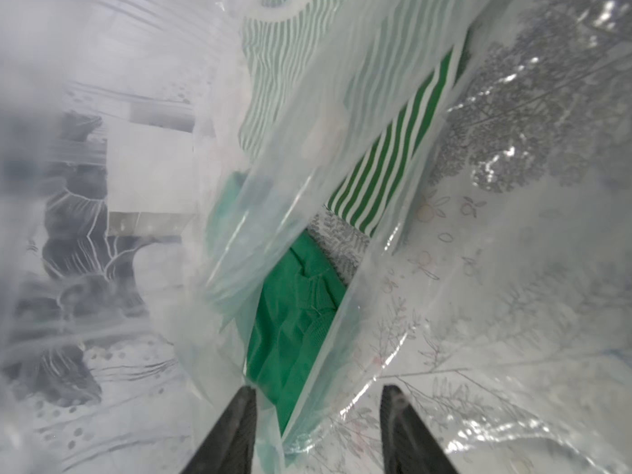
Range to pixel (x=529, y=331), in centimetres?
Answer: 13.3 centimetres
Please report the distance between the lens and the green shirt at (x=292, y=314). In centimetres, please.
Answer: 28.9 centimetres
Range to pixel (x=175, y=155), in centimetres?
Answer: 62.1 centimetres
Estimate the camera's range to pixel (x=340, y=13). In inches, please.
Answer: 9.3 inches
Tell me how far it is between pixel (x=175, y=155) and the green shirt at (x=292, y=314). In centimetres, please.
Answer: 48.0 centimetres
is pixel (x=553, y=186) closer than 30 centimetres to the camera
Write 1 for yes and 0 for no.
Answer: 1
